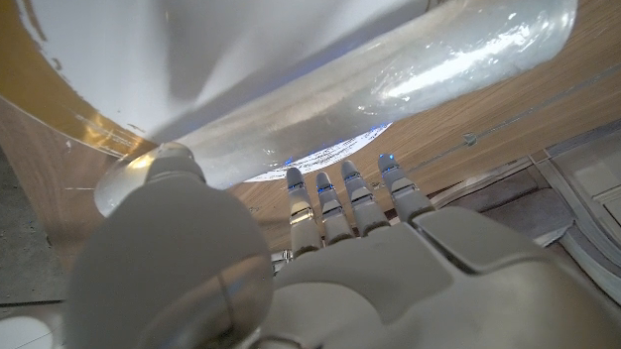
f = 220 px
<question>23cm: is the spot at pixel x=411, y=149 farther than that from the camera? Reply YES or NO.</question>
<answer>YES</answer>
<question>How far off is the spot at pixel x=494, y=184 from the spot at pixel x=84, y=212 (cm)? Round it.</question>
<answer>76cm</answer>
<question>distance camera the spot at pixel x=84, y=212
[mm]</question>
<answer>270mm</answer>
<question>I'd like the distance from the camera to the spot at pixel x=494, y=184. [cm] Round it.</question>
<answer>53cm</answer>
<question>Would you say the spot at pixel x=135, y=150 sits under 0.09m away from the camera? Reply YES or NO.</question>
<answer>NO</answer>
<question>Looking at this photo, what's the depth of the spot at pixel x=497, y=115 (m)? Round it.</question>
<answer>0.29m</answer>
